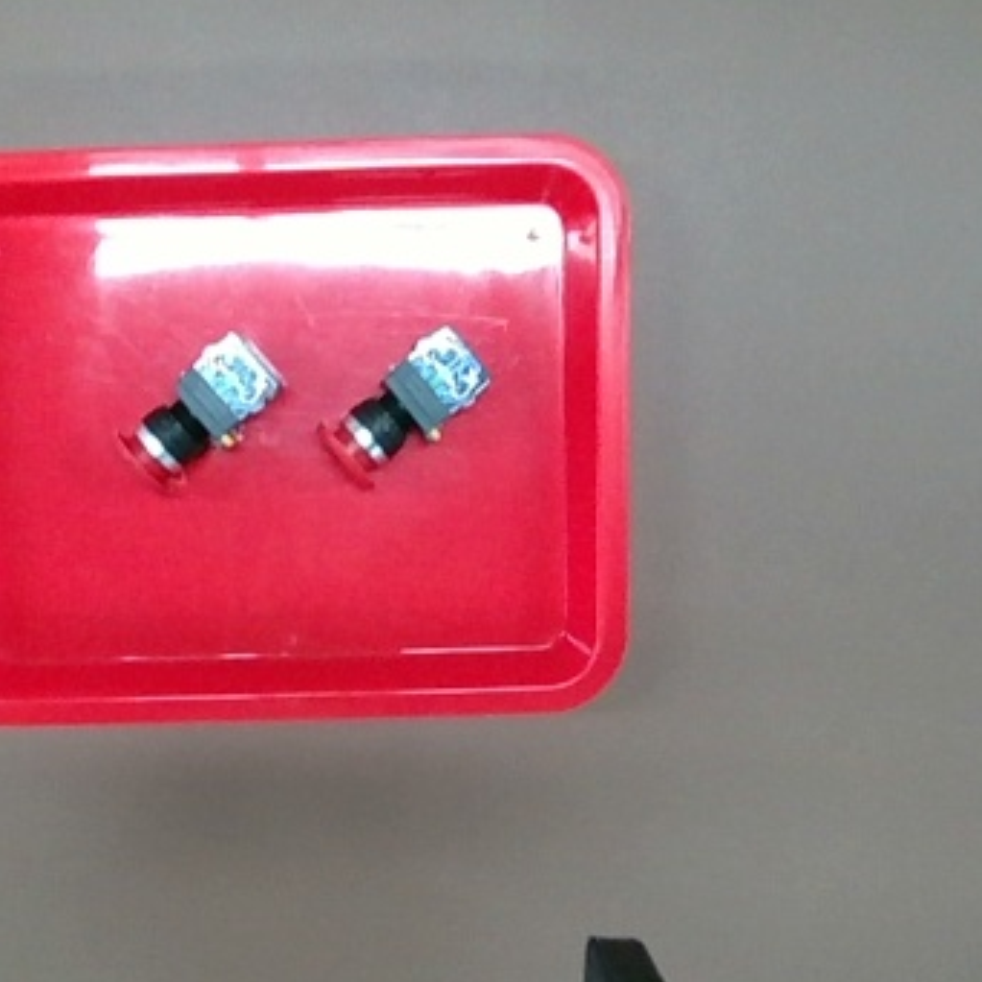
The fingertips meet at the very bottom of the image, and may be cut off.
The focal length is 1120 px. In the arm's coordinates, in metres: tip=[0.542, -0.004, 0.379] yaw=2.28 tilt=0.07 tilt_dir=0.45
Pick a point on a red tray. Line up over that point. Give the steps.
Red tray: pixel (67, 280)
Spot straight below the gripper: (322, 542)
Offset right in the picture ≈ -0.118 m
Offset up in the picture ≈ 0.128 m
Picture right, in the arm's axes = (cos(yaw), sin(yaw)) = (cos(2.28), sin(2.28)) = (-0.651, 0.759)
Picture up, in the arm's axes = (-sin(yaw), cos(yaw)) = (-0.759, -0.651)
Move = offset right × picture right + offset up × picture up = -0.118 × (-0.651, 0.759) + 0.128 × (-0.759, -0.651) = (-0.020, -0.173) m
Target = tip + move = (0.542, -0.004) + (-0.020, -0.173) = (0.522, -0.177) m
Distance to move = √((-0.020)² + (-0.173)²) = 0.174 m
Lined up already (within 0.02 m)? 0.174 ≥ 0.02, so no
